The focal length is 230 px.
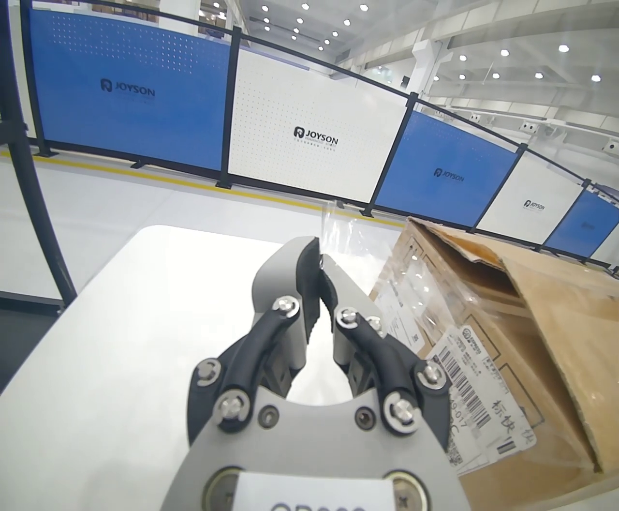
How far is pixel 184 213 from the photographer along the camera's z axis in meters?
1.593

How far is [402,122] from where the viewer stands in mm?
2043

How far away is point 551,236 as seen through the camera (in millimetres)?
2990

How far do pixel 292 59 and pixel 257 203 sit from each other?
1.396m

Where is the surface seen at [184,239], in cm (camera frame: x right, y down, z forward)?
(-21.9, -2.7, 38.1)

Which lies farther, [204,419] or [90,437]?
[90,437]

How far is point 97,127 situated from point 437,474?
2.673 m

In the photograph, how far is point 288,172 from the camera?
219.0 cm

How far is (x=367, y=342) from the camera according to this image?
0.079 metres

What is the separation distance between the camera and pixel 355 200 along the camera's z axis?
2449mm

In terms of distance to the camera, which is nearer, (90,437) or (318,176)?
(90,437)

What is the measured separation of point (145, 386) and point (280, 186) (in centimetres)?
220.9

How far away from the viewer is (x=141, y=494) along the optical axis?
0.143 meters

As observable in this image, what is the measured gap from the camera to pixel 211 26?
1.526 metres

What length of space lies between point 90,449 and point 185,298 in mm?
163

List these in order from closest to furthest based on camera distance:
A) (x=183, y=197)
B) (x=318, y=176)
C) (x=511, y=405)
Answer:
(x=511, y=405)
(x=183, y=197)
(x=318, y=176)

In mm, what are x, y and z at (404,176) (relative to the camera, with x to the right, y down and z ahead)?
(903, -808, 2341)
